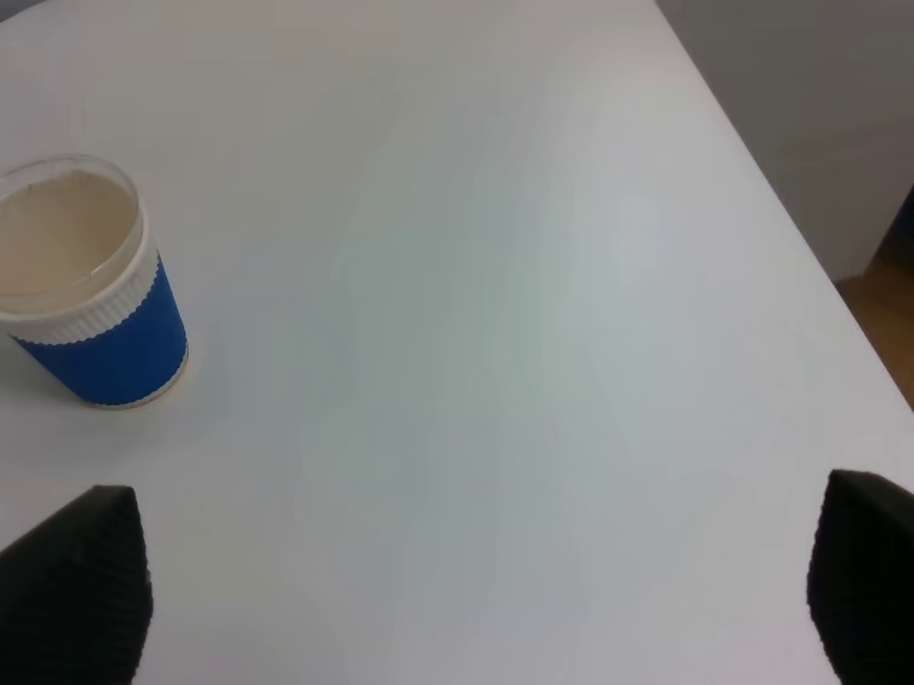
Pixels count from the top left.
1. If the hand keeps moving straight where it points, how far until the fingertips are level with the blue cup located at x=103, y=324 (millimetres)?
About 228 mm along the axis.
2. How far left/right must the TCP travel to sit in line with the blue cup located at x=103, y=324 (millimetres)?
Should be 145 mm to the left.
